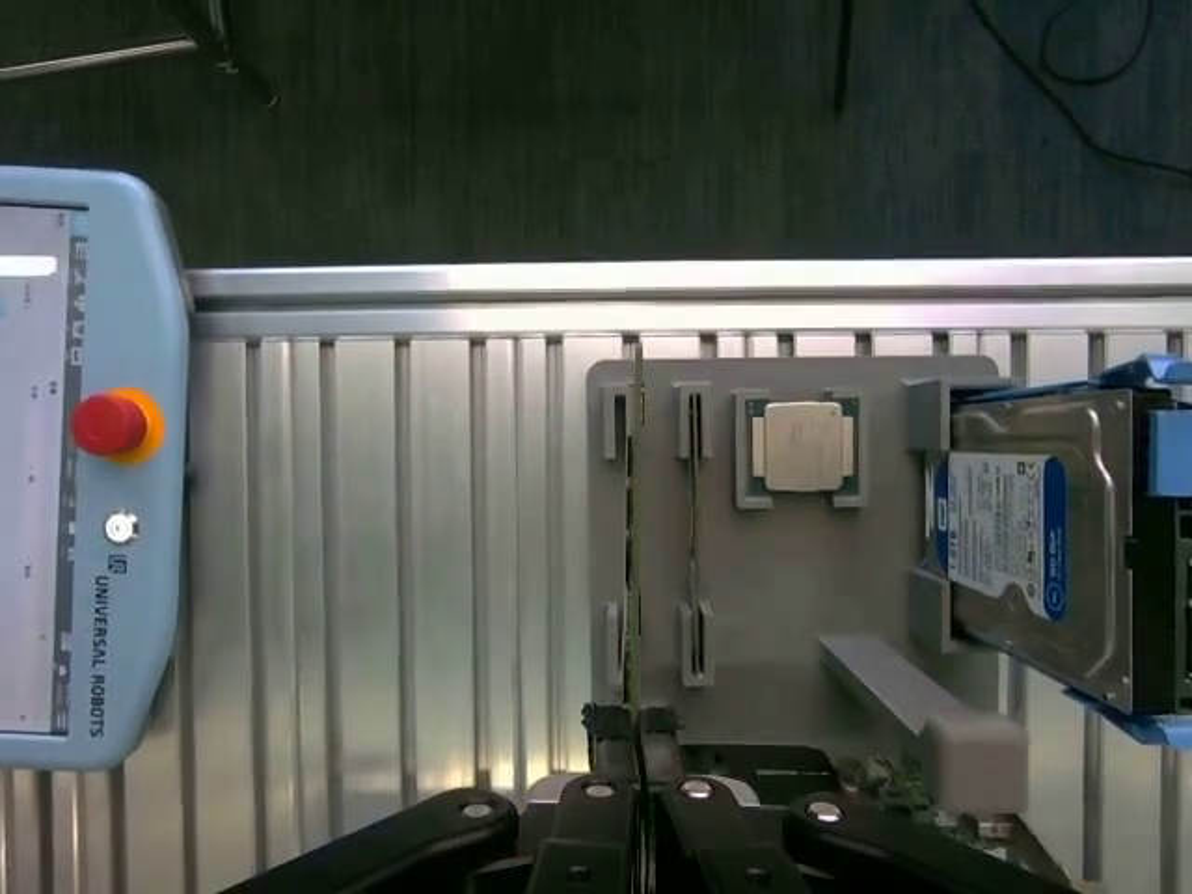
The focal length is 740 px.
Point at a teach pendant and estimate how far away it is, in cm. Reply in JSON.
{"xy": [84, 466], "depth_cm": 35.4}
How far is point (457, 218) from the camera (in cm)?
120.9
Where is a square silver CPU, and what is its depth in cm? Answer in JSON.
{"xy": [807, 447], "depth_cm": 35.7}
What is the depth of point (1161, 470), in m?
0.22
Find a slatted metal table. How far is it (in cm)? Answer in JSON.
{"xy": [412, 557], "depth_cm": 38.5}
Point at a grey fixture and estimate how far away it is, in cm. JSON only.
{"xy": [785, 596], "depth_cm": 37.2}
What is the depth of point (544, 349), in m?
0.38
